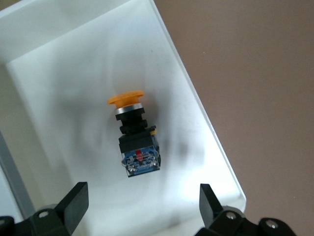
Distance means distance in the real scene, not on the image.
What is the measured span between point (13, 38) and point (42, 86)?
0.182 ft

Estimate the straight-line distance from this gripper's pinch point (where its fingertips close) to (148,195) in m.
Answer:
0.06

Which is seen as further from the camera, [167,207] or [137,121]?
[167,207]

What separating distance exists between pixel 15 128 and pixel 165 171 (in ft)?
0.61

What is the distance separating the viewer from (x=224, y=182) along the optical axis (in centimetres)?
20.7

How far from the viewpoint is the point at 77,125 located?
0.727 ft

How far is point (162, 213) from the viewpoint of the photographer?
0.21 meters

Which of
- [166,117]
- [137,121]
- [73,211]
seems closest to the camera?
[73,211]

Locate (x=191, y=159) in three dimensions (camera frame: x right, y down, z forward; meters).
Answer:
(0.037, 0.045, 0.210)

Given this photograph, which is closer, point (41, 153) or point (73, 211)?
point (73, 211)

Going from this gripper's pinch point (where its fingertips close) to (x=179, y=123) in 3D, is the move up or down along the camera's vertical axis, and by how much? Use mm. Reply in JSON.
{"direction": "up", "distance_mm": 54}

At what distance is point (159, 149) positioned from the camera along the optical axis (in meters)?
0.20

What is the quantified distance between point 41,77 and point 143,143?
0.15 m

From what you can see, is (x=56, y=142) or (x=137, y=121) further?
(x=56, y=142)

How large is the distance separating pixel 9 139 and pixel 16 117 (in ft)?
0.09

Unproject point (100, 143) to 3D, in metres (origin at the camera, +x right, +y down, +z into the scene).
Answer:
(-0.066, 0.028, 0.220)

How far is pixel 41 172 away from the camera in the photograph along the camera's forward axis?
0.22m

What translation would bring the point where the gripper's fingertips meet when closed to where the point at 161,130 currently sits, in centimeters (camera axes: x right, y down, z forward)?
(1.5, -4.7, 5.0)

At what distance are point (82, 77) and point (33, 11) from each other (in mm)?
76

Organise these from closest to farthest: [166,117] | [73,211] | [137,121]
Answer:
[73,211]
[137,121]
[166,117]

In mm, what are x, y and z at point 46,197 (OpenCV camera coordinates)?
(-133, 94, 224)

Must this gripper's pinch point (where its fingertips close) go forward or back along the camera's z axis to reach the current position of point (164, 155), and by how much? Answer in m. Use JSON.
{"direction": "forward", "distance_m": 0.050}

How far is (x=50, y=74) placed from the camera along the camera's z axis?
223 mm

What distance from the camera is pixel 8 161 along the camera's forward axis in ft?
0.72

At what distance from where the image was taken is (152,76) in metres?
0.21

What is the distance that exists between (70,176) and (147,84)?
0.462 feet

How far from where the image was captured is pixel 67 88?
222 mm
